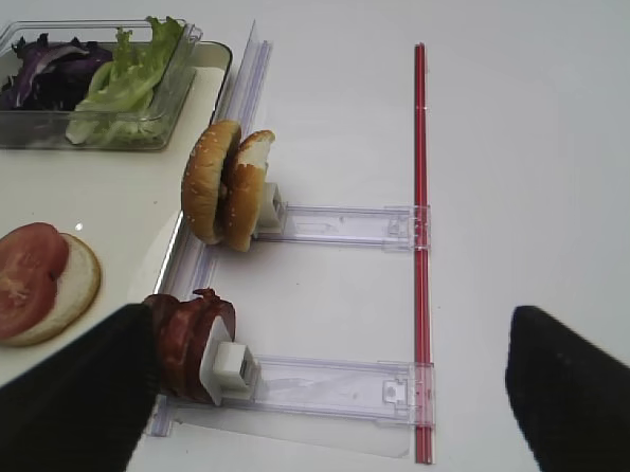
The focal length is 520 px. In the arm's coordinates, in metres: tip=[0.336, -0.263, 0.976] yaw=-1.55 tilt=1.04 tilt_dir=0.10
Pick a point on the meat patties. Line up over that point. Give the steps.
Meat patties: at (187, 339)
Where the gripper would land: below the picture
Error right in the picture ≈ -0.103 m
Error up in the picture ≈ 0.073 m
Picture right, in the arm's axes = (cos(yaw), sin(yaw)) = (cos(-1.55), sin(-1.55)) = (0.021, -1.000)
Picture up, in the arm's axes = (-sin(yaw), cos(yaw)) = (1.000, 0.021)
Move = error right × picture right + error up × picture up = -0.103 × (0.021, -1.000) + 0.073 × (1.000, 0.021) = (0.071, 0.105) m
New position = tip + move = (0.336, -0.263) + (0.071, 0.105) = (0.407, -0.158) m
Distance to move = √(0.071² + 0.105²) = 0.127 m
Lined up to begin with (within 0.02 m)? 0.127 ≥ 0.02, so no
